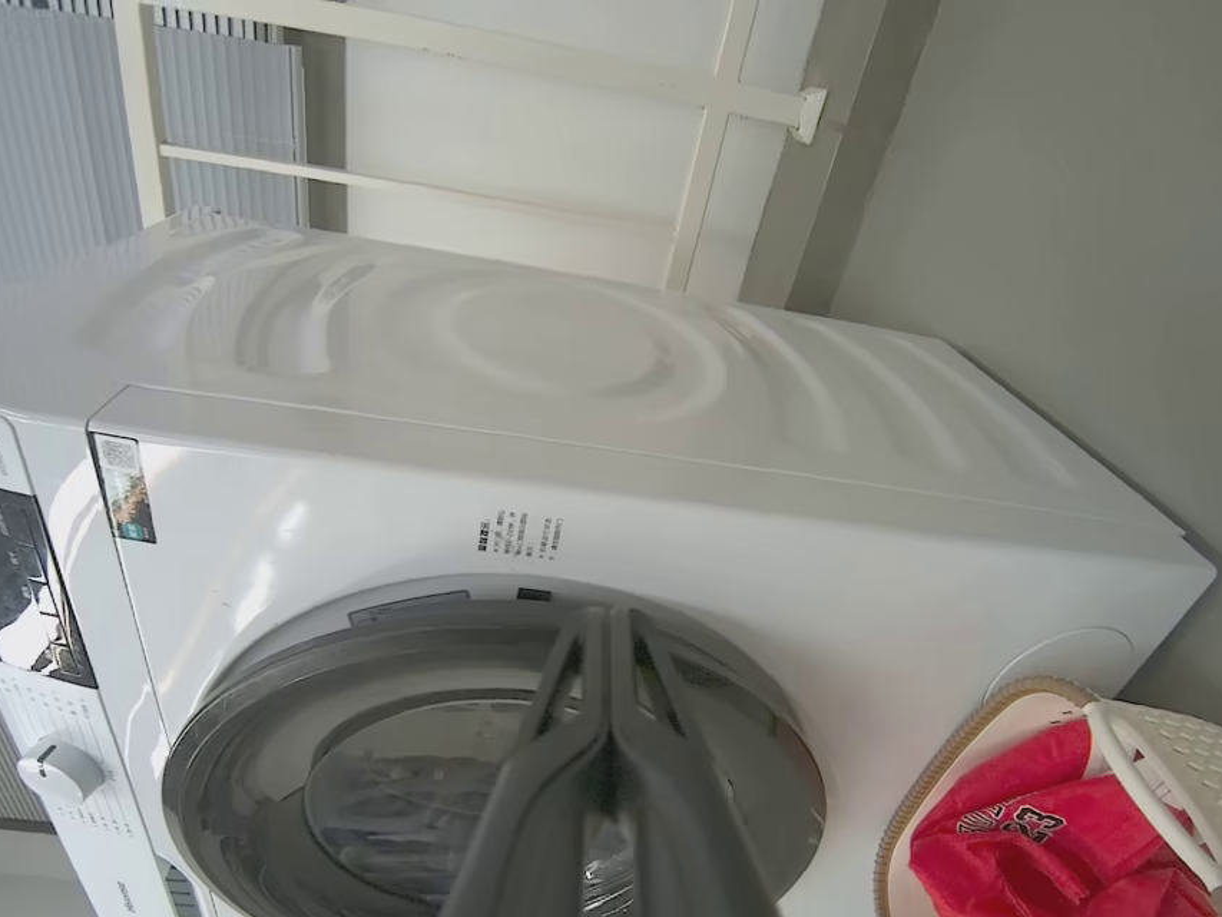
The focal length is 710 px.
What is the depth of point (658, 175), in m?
1.138
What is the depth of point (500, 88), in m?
1.062
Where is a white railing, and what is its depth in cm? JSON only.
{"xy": [698, 88], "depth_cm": 103.1}
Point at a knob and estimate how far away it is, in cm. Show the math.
Location: (55, 768)
Opposite edges: (30, 751), (89, 794)
Size in the image = sqrt((89 - 30)^2 + (794 - 751)^2) = 73 px
True size ≈ 5.1 cm
Distance = focal length * true size / size in the image = 710 * 5.1 / 73 = 49.6 cm
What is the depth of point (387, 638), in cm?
38.3
